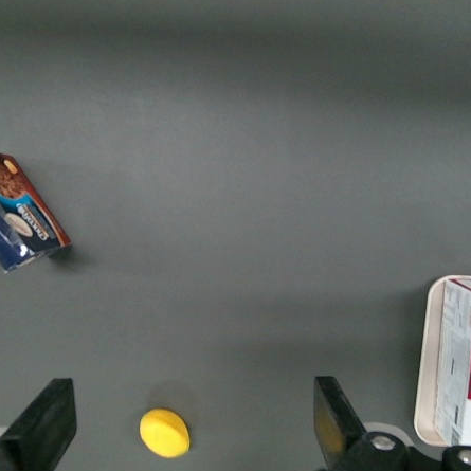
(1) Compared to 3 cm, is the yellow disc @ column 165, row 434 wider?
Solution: Yes
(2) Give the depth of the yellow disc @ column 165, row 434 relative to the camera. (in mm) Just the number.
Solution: 594
